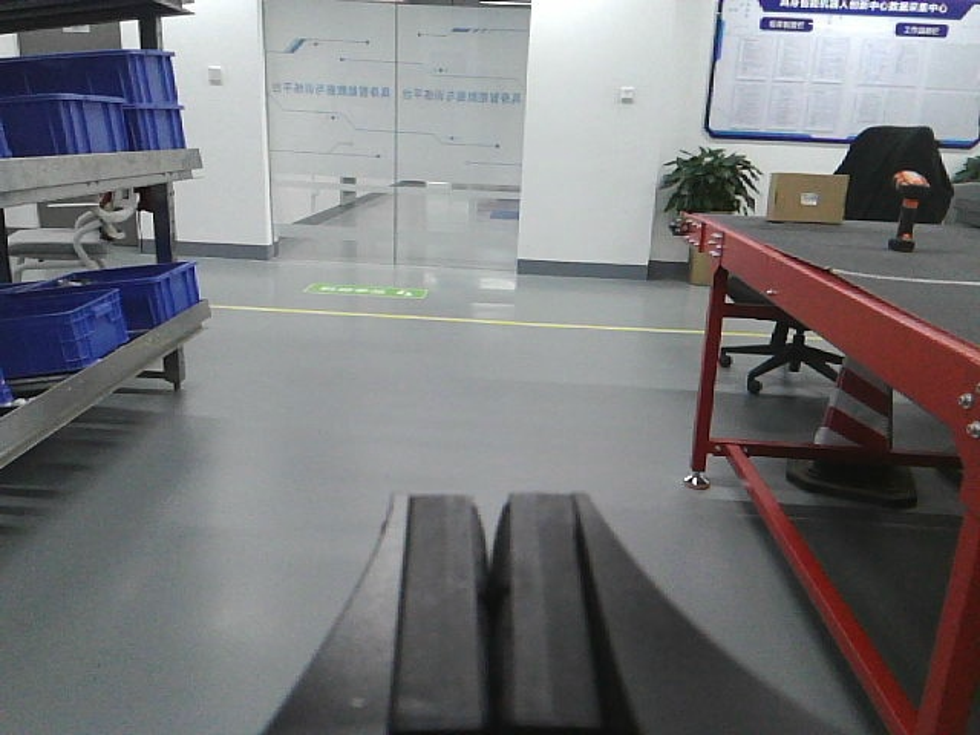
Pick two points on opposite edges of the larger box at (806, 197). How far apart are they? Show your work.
Real span ≈ 23.3 cm
Edges: (770, 196), (845, 199)
Span in pixels = √((845 − 770)² + (199 − 196)²) = 75 px
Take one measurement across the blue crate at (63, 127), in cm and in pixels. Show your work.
Real span ≈ 14.2 cm
Edges: (62, 94), (65, 153)
Span in pixels = √((65 − 62)² + (153 − 94)²) = 59 px
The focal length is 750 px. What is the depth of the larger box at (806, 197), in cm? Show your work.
Depth = focal length × real span / span in pixels = 750 × 23.3 / 75 = 233.0 cm
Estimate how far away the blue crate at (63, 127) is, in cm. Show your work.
Depth = focal length × real span / span in pixels = 750 × 14.2 / 59 = 180.5 cm
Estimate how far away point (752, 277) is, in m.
1.83
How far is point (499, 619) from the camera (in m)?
0.09
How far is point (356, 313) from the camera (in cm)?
414.6
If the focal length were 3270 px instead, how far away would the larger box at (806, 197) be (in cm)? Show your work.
Depth = focal length × real span / span in pixels = 3270 × 23.3 / 75 = 1015.9 cm
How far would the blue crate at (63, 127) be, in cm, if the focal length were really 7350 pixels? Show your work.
Depth = focal length × real span / span in pixels = 7350 × 14.2 / 59 = 1769.0 cm
